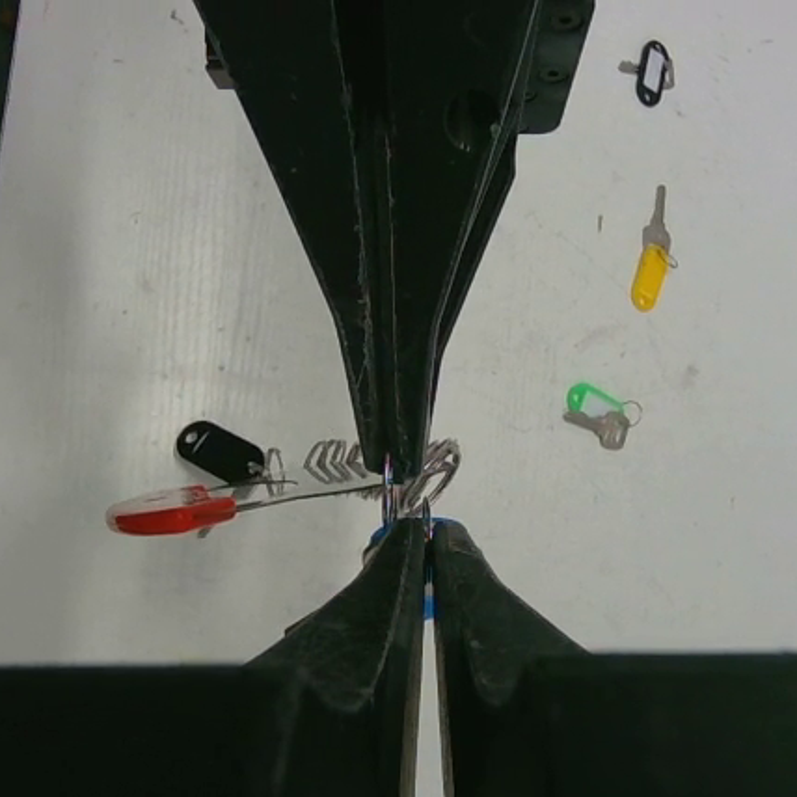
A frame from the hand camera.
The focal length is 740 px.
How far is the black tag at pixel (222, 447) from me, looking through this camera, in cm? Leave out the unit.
36.1
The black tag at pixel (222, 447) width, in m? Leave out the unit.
0.024
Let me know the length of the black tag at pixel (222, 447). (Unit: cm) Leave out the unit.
4.3
